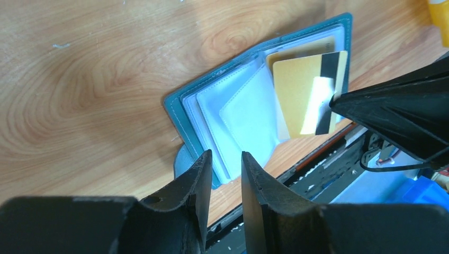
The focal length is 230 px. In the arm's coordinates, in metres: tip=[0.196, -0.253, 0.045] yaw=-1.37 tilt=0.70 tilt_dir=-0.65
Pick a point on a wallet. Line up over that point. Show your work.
Wallet: pixel (222, 108)
Where the gripper would land: (205, 138)
Error right in the picture ≈ 0.012 m
Error up in the picture ≈ 0.022 m
Picture right, in the arm's axes = (cos(yaw), sin(yaw)) = (cos(-1.37), sin(-1.37)) = (0.199, -0.980)
Picture up, in the arm's axes = (-sin(yaw), cos(yaw)) = (0.980, 0.199)
Move = error right × picture right + error up × picture up = 0.012 × (0.199, -0.980) + 0.022 × (0.980, 0.199) = (0.024, -0.007) m
Target = tip + move = (0.196, -0.253) + (0.024, -0.007) = (0.220, -0.260) m
Distance to move = √(0.024² + (-0.007)²) = 0.025 m
Lined up already (within 0.02 m)? 0.025 ≥ 0.02, so no
